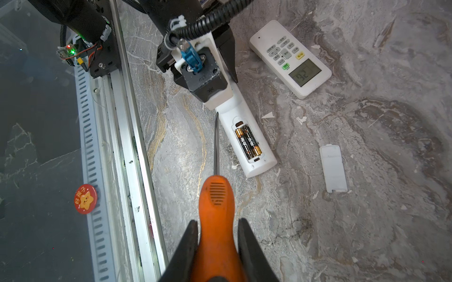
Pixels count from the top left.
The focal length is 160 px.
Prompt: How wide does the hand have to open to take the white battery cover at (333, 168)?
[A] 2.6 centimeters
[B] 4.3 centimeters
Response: A

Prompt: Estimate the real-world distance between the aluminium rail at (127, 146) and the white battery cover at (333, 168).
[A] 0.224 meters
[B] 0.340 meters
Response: B

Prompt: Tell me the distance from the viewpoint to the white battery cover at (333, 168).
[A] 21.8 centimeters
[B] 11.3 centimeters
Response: A

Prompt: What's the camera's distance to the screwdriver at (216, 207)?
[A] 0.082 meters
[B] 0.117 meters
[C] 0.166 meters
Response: A

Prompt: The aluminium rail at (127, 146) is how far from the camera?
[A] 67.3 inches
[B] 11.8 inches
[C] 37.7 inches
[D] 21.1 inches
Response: B

